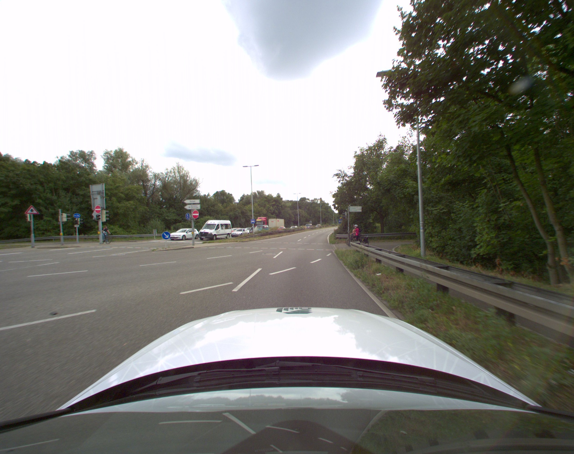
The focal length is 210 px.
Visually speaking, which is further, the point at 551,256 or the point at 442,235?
the point at 442,235

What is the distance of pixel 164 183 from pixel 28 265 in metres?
44.8

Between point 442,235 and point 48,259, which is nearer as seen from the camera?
point 442,235

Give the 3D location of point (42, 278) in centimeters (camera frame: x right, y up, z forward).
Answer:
(-782, -163, 676)

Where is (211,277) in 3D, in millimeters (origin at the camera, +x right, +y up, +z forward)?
(-2460, -1586, 6679)

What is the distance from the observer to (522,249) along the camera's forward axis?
26.3ft

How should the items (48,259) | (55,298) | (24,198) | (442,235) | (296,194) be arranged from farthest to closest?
(296,194)
(24,198)
(48,259)
(442,235)
(55,298)

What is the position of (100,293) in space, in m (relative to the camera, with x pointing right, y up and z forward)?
(-4.42, -1.55, 4.98)

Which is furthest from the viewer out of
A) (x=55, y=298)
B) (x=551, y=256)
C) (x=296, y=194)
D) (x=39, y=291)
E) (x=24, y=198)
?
(x=296, y=194)

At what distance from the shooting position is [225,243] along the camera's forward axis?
20148mm

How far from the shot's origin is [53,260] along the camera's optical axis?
36.3ft

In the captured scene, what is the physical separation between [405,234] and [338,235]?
6.63m

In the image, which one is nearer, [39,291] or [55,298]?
[55,298]

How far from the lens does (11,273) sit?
7851mm

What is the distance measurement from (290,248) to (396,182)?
8.36 m

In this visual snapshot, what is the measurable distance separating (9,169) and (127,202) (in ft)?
42.3

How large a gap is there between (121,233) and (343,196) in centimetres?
3457

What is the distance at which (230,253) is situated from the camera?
43.4 feet

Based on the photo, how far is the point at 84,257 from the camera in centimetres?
1240

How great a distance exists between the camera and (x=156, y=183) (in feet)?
158

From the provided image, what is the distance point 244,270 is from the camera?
25.9 ft

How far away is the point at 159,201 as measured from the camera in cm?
5235

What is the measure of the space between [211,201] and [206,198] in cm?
148
